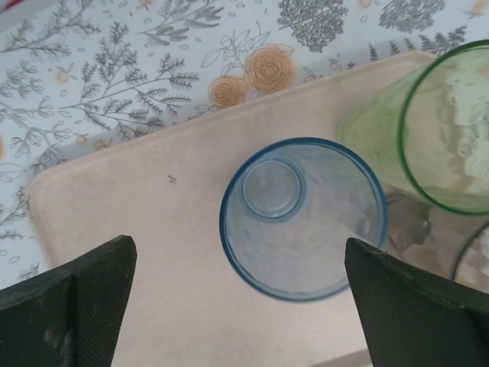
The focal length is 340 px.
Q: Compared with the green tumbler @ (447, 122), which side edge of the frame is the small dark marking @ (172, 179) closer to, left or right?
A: left
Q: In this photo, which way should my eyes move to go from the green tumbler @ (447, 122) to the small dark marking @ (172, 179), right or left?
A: left
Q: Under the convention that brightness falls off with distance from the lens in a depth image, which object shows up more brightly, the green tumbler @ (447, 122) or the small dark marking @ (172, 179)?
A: the green tumbler
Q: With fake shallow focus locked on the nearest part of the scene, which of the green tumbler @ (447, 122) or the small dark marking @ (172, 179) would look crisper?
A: the green tumbler
